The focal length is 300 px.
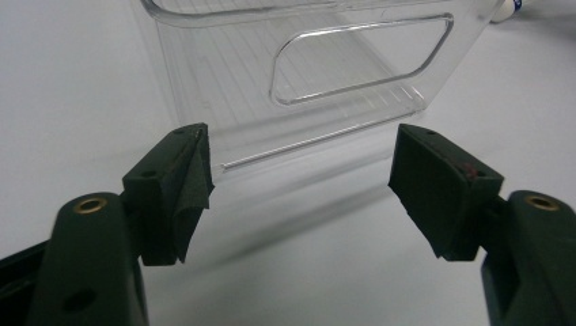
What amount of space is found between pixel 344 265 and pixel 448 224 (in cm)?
5.9

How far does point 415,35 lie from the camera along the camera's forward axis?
24.8 centimetres

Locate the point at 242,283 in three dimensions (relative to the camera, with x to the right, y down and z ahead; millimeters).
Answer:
(-18, 48, 118)

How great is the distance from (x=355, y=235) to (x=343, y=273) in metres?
0.019

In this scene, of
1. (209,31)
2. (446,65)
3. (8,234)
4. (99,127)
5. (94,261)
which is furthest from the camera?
(209,31)

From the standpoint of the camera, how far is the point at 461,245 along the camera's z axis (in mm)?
79

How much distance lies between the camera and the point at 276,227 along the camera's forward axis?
134 millimetres

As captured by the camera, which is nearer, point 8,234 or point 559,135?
point 8,234

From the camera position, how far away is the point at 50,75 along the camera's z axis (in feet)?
0.539

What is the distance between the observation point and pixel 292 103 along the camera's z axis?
0.573 feet

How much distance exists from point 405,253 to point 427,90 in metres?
0.117

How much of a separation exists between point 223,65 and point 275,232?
0.376 ft

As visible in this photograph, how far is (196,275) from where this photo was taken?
0.384 feet

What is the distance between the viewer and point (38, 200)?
0.124 m

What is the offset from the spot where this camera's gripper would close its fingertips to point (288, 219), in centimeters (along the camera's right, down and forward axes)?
(-0.5, 3.1, 2.9)

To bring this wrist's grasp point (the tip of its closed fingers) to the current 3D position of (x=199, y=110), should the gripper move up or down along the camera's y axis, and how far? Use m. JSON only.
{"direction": "up", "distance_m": 0.025}

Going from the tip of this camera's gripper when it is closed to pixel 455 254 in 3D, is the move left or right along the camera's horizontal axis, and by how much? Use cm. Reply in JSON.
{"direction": "right", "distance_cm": 4.1}

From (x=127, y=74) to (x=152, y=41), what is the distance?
0.034m

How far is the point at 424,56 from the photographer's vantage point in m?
0.231

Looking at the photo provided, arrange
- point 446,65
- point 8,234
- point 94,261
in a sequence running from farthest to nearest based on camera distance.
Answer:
1. point 446,65
2. point 8,234
3. point 94,261

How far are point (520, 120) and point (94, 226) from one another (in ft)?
0.831

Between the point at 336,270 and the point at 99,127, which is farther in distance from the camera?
the point at 99,127

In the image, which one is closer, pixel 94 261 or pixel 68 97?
pixel 94 261

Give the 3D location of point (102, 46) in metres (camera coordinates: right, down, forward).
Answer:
(-0.116, -0.073, 0.183)

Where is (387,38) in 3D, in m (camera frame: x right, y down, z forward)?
(0.081, -0.101, 0.238)

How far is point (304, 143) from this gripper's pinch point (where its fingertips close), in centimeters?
5.6

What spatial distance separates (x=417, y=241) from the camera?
0.140 m
